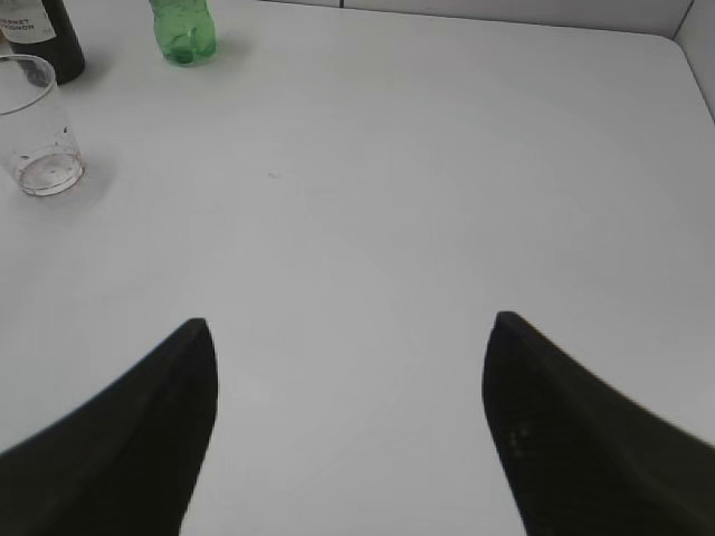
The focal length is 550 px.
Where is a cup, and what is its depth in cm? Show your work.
Position in the image: (40, 156)
Edge pixels: (41, 59), (41, 194)
Span in pixels = 194 - 59 = 135 px
Real span: about 10.2 cm
Depth = focal length * real span / span in pixels = 550 * 10.2 / 135 = 41.6 cm
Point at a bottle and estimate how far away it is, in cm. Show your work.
Position in the image: (36, 27)
Edge pixels: (12, 49), (71, 26)
Span in pixels = sqrt((71 - 12)^2 + (49 - 26)^2) = 63 px
Real span: about 5.6 cm
Depth = focal length * real span / span in pixels = 550 * 5.6 / 63 = 48.9 cm
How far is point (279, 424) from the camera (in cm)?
32.8
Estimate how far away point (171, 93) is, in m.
0.533
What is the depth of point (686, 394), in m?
0.348
